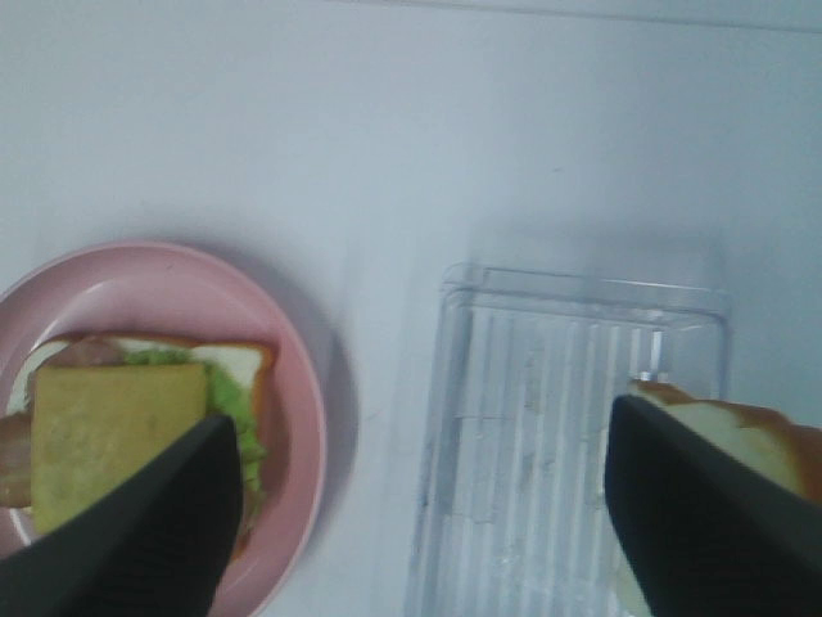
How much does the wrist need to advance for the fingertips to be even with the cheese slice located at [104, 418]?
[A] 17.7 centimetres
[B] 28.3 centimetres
A

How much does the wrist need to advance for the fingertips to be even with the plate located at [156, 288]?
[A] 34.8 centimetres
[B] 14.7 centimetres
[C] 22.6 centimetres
C

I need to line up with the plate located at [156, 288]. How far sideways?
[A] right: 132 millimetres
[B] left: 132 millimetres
B

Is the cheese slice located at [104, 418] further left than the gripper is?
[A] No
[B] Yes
B

